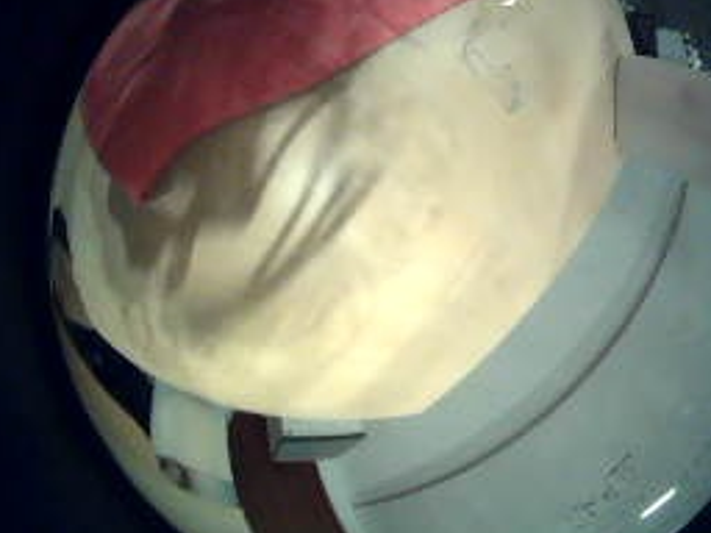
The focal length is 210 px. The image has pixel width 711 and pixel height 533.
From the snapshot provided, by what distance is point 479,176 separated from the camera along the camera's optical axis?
10.7 cm

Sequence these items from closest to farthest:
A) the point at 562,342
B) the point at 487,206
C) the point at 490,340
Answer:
the point at 487,206 → the point at 490,340 → the point at 562,342

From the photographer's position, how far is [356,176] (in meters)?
0.099

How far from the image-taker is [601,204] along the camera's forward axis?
15.6cm

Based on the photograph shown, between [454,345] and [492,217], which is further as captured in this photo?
[454,345]

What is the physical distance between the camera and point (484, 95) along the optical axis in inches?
3.09

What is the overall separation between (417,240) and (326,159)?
7.1 centimetres

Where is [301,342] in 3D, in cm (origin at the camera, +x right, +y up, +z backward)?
(-4.1, -5.5, -15.3)

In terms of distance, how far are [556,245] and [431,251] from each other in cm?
18.8

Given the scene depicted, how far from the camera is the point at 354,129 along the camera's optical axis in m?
0.086

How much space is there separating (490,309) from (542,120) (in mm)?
191

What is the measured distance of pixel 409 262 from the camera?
0.133 meters

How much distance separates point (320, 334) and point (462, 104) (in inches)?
6.80

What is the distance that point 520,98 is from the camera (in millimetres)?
78

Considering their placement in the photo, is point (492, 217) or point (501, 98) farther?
point (492, 217)

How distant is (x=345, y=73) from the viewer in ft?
0.232

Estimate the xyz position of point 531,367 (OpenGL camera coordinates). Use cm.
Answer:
(52.6, -35.3, -47.4)

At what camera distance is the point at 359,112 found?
0.269 ft

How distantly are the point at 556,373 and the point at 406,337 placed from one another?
646 millimetres

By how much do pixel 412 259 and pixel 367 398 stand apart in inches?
7.40

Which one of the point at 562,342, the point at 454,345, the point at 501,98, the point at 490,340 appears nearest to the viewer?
the point at 501,98

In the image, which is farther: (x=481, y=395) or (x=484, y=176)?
(x=481, y=395)

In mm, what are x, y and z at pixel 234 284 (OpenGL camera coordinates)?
(-70, -11, -118)
